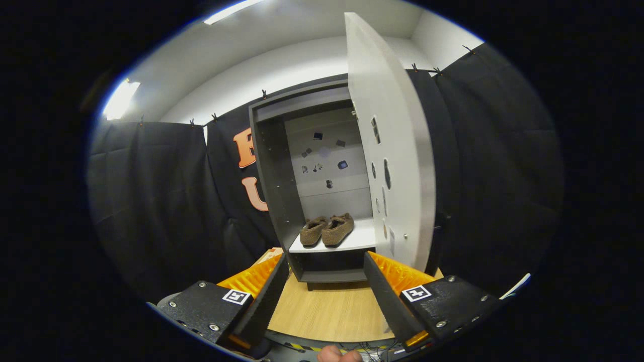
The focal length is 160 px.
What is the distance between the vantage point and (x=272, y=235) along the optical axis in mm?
1098

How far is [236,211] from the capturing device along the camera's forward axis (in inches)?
43.73

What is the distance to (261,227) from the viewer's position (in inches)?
43.32

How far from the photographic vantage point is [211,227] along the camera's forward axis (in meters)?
0.98

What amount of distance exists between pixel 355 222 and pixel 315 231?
22.2 centimetres

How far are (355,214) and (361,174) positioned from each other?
22.6 centimetres

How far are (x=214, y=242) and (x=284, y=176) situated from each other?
89.2 centimetres

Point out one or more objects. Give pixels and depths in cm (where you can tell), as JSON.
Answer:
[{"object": "shoe cabinet", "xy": [274, 166], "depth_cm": 60.1}, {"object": "light wood floor", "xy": [327, 311]}, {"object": "white shelf", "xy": [359, 239], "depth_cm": 56.8}]

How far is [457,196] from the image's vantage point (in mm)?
809

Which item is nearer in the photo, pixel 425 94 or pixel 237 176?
pixel 425 94

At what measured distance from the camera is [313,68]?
94.4cm

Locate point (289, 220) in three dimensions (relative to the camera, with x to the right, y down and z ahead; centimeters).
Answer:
(-15.0, 15.2, 64.0)

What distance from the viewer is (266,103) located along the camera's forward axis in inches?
18.36

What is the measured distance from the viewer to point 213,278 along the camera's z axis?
0.86 m

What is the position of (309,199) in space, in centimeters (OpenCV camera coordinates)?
(-8.5, 6.6, 80.9)

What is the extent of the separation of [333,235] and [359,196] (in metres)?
0.29

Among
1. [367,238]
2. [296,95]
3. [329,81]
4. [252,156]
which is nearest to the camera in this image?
[296,95]

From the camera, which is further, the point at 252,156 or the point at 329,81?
the point at 252,156
